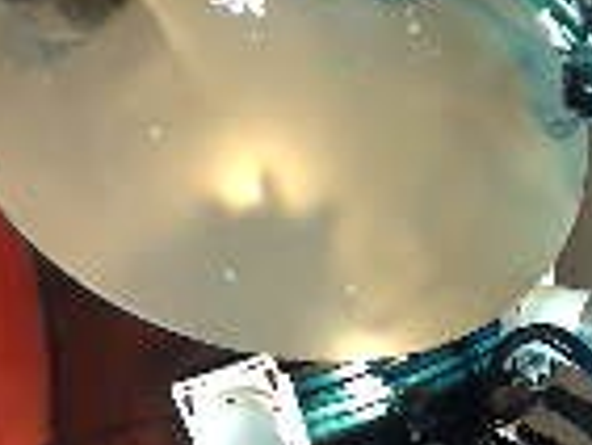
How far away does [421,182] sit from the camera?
1.064ft

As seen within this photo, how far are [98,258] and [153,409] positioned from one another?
91.3 cm

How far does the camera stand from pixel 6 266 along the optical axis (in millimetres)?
683

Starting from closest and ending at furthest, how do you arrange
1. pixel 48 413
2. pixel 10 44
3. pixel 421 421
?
pixel 10 44 → pixel 421 421 → pixel 48 413

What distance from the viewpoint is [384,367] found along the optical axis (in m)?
0.382

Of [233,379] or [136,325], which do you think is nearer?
[233,379]

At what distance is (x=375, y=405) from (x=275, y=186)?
0.992 ft

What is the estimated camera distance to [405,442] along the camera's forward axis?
375 millimetres

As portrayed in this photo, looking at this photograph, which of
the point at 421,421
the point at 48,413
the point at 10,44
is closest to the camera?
the point at 10,44

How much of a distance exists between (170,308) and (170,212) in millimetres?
89

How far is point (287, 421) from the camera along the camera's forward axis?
335 millimetres

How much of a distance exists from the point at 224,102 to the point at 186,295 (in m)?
0.182

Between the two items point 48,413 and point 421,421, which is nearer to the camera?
point 421,421

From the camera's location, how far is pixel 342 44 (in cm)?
31.9

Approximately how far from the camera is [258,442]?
0.784ft

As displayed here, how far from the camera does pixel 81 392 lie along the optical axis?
31.83 inches

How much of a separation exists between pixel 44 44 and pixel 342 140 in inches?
12.68

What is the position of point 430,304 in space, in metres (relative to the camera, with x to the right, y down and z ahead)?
(0.139, 0.075, 0.318)

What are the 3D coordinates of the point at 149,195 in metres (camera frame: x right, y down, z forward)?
(-0.128, -0.029, 0.265)

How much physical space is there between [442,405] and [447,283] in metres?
0.203

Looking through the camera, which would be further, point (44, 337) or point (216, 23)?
point (44, 337)

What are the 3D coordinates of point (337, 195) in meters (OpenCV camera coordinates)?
(0.039, -0.025, 0.303)

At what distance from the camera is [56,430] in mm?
757
